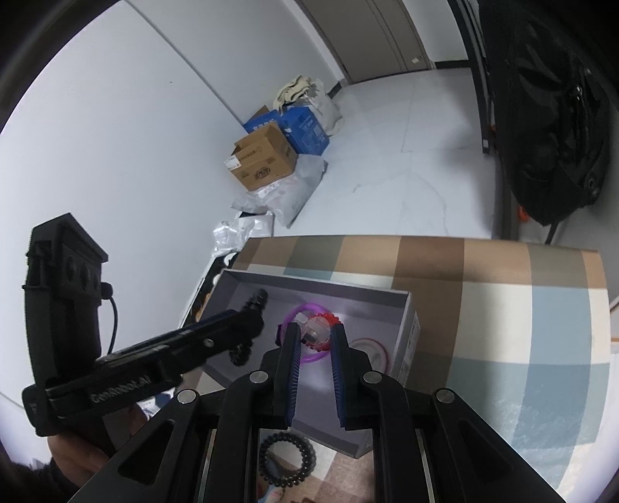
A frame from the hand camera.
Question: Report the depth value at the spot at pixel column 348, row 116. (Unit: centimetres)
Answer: It's 138.8 cm away.

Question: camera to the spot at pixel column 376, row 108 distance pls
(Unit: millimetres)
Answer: I'd say 1287 mm.

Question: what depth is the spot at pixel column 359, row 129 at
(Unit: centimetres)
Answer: The depth is 121.9 cm.

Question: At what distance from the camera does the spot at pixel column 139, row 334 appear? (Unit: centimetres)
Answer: Maybe 77.6 cm.

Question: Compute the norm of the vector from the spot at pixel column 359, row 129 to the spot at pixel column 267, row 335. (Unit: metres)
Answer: Looks like 1.364 m.

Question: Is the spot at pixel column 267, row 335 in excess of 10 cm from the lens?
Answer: yep

